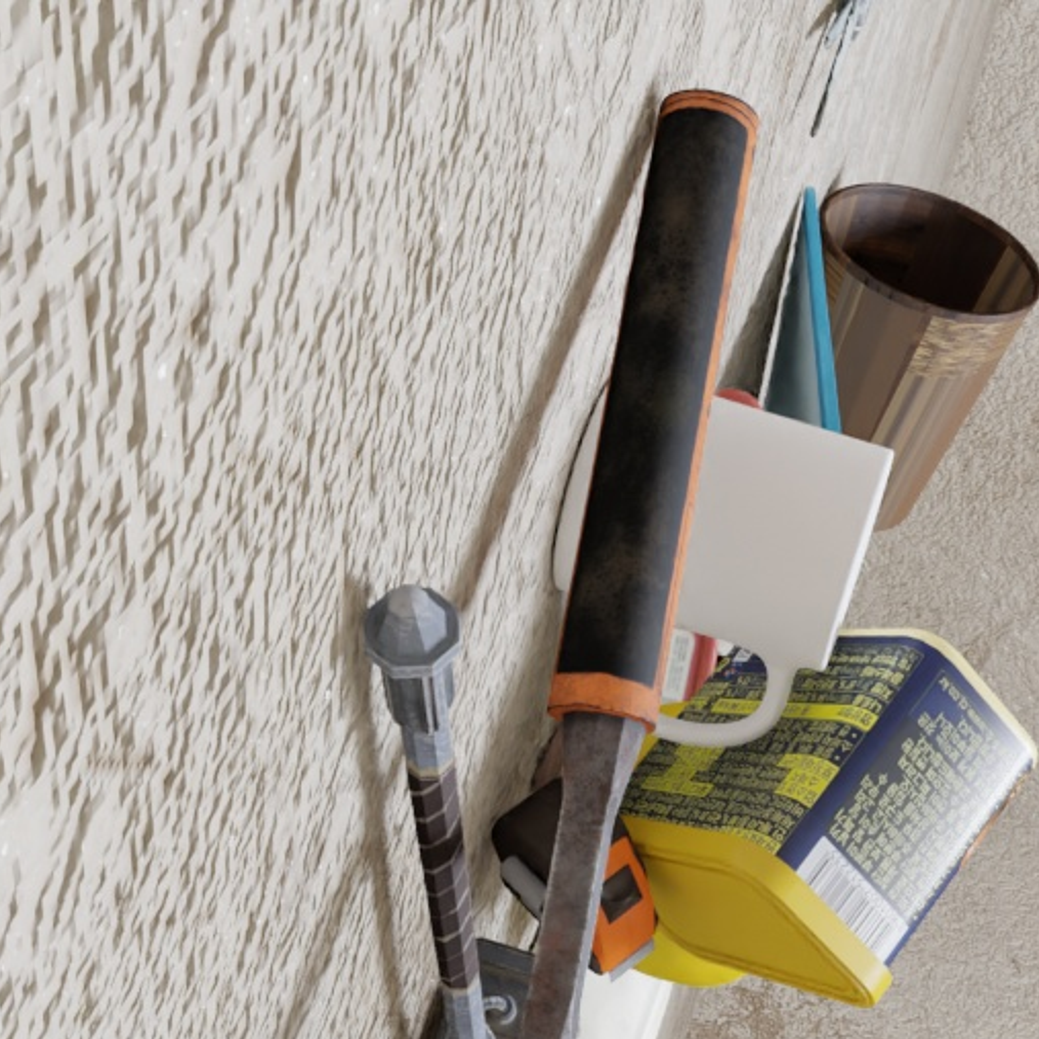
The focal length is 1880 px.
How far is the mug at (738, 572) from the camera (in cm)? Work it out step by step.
Edges: (759, 409), (659, 736)
Real span ≈ 11.0 cm
Apparent span = √((759 - 659)² + (736 - 409)²) = 342 px
Depth = focal length · real span / apparent span = 1880 · 11.0 / 342 = 60.5 cm
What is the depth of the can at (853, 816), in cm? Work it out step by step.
Edges: (634, 772), (1031, 769)
Real span ≈ 13.7 cm
Apparent span = √((1031 - 634)² + (772 - 769)²) = 397 px
Depth = focal length · real span / apparent span = 1880 · 13.7 / 397 = 64.9 cm
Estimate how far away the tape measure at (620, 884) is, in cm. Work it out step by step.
Edges: (508, 809), (652, 951)
Real span ≈ 6.7 cm
Apparent span = √((652 - 508)² + (951 - 809)²) = 202 px
Depth = focal length · real span / apparent span = 1880 · 6.7 / 202 = 62.4 cm
